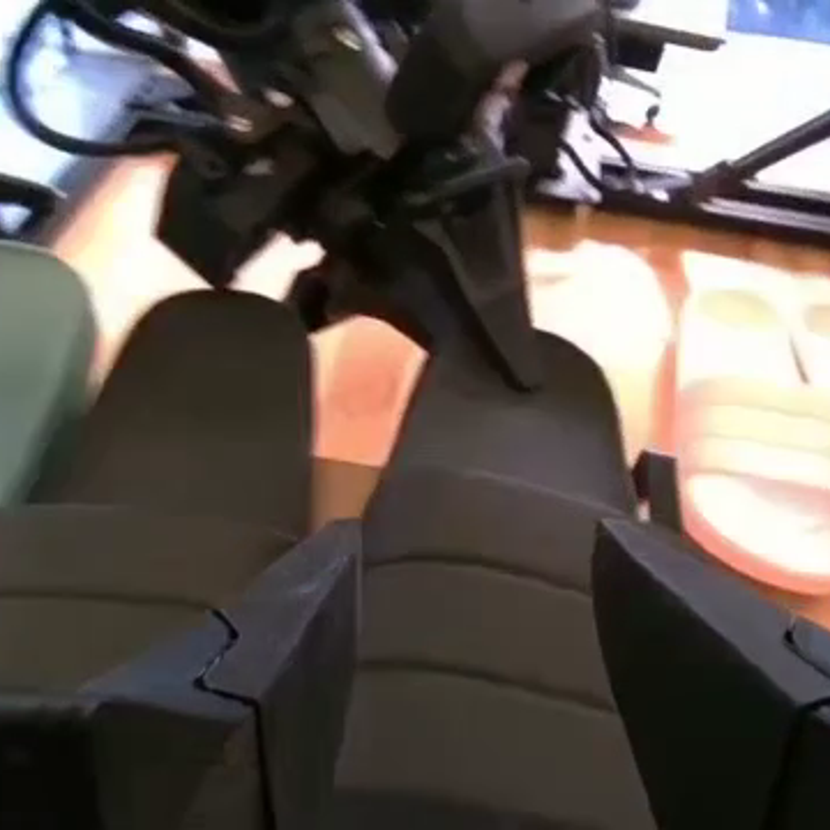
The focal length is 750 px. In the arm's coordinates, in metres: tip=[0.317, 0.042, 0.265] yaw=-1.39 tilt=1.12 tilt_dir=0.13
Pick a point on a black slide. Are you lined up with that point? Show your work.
Black slide: pixel (483, 676)
Where the gripper would land if it went straight down: (436, 723)
Offset right in the picture: about 0.010 m
Offset up in the picture: about 0.010 m
Picture right, in the arm's axes = (cos(yaw), sin(yaw)) = (cos(-1.39), sin(-1.39)) = (0.180, -0.984)
Picture up, in the arm's axes = (-sin(yaw), cos(yaw)) = (0.984, 0.180)
Move = offset right * picture right + offset up * picture up = 0.010 * (0.180, -0.984) + 0.010 * (0.984, 0.180) = (0.012, -0.008) m
Goal = tip + move = (0.317, 0.042) + (0.012, -0.008) = (0.329, 0.034) m
Distance to move = sqrt(0.012^2 + (-0.008)^2) = 0.014 m
Lined up (within 0.02 m)? 0.014 < 0.02, so yes
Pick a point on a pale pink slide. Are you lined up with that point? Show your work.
Pale pink slide: pixel (759, 425)
Where the gripper would land if it went straight down: (436, 723)
Offset right in the picture: about 0.213 m
Offset up in the picture: about 0.244 m
Picture right, in the arm's axes = (cos(yaw), sin(yaw)) = (cos(-1.39), sin(-1.39)) = (0.180, -0.984)
Picture up, in the arm's axes = (-sin(yaw), cos(yaw)) = (0.984, 0.180)
Move = offset right * picture right + offset up * picture up = 0.213 * (0.180, -0.984) + 0.244 * (0.984, 0.180) = (0.278, -0.166) m
Goal = tip + move = (0.317, 0.042) + (0.278, -0.166) = (0.595, -0.124) m
Distance to move = sqrt(0.278^2 + (-0.166)^2) = 0.324 m
Lined up (within 0.02 m)? 0.324 >= 0.02, so no
